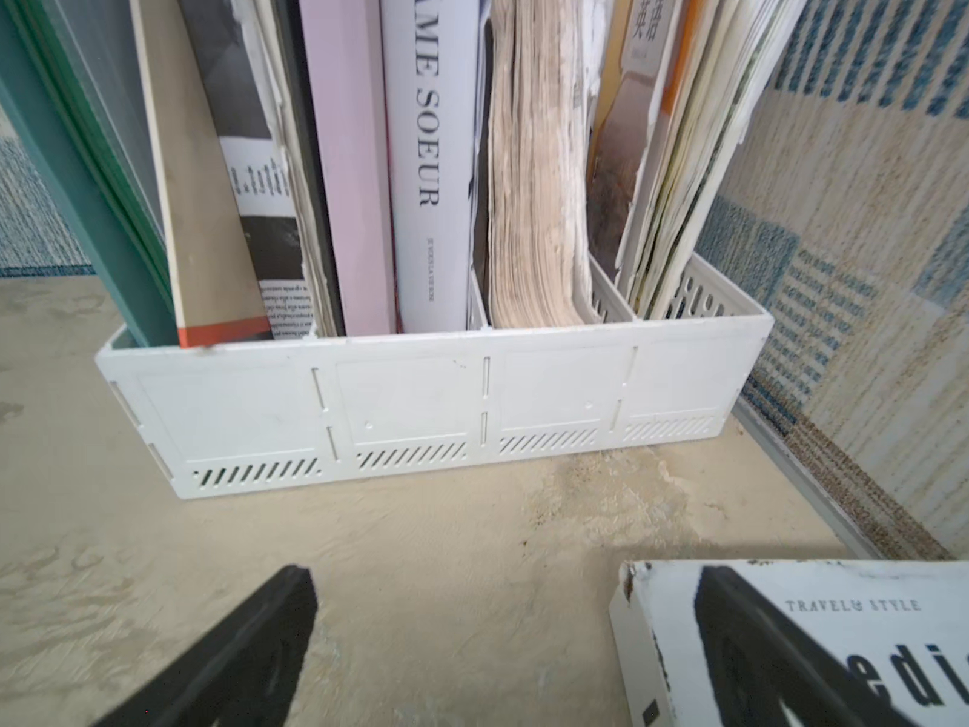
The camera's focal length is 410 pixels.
(1) Tell me how much farther the gripper must advance to line up with the white file holder seen at (421, 403).
A) 10 inches B) 5 inches C) 21 inches
Solution: B
(2) Is the gap between the fingertips and the magazine seen at (876, 630) smaller than 4.3 inches?
A) No B) Yes
Solution: A
(3) can u tell if the white file holder seen at (421, 403) is left or right of gripper
A) right B) left
Solution: B
